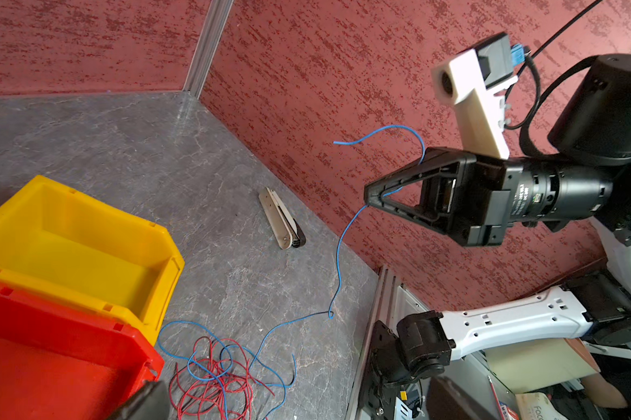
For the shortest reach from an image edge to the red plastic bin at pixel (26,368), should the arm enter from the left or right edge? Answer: left
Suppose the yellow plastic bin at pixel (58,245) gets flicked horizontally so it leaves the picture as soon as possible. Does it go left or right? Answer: left
